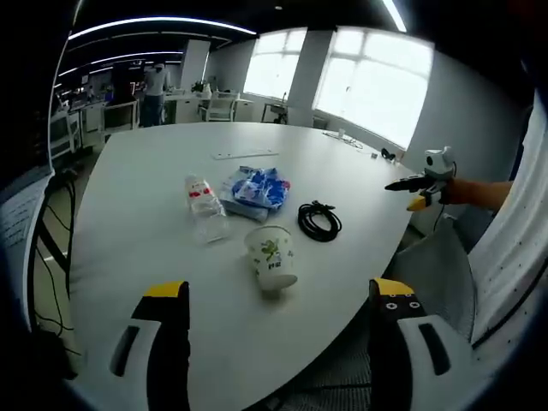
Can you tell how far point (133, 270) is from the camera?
Roughly 19.6 centimeters.

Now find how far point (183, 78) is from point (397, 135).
Roughly 586.6 centimeters.

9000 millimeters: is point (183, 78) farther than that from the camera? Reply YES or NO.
NO.

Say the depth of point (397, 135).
Roughly 195.9 centimeters.

